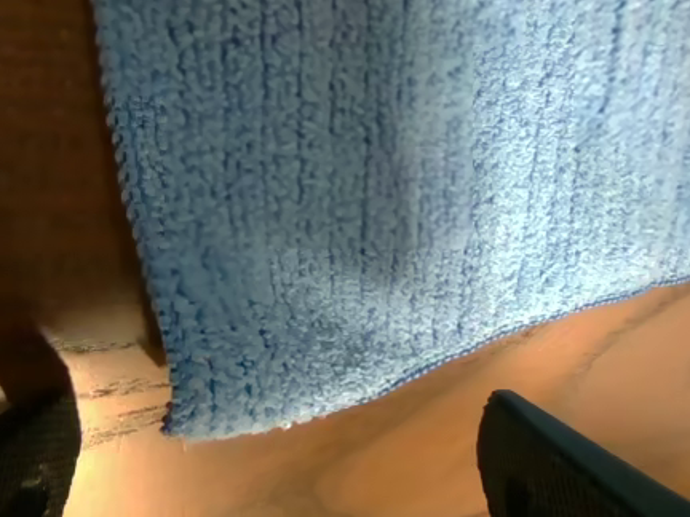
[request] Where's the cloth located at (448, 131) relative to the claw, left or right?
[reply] right
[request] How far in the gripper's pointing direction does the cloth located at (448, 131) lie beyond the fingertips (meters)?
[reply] 0.042
